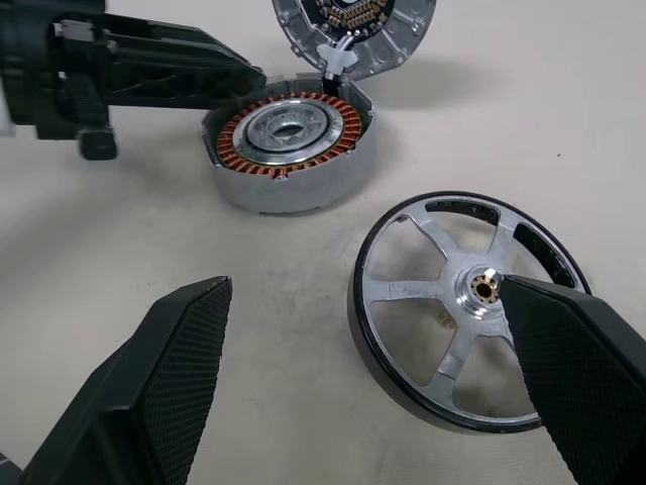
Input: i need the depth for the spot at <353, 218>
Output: Looks like 18.8 centimetres.
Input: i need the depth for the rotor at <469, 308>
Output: Looks like 12.7 centimetres.
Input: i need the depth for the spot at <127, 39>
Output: Looks like 16.4 centimetres.
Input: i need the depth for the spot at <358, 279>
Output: Looks like 13.1 centimetres.
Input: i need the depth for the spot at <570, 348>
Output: Looks like 7.3 centimetres.
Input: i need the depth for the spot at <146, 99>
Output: Looks like 18.3 centimetres.
